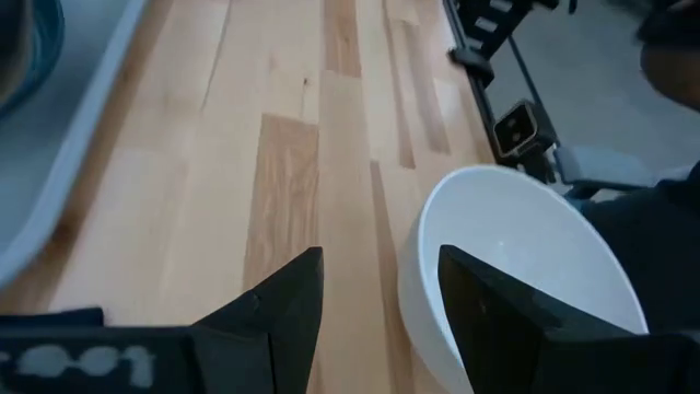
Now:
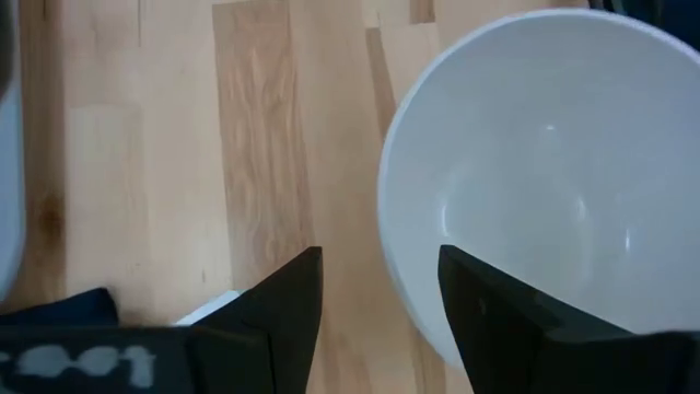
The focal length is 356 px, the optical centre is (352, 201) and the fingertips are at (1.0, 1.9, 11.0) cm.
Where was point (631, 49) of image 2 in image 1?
[548, 207]
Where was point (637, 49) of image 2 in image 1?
[551, 207]
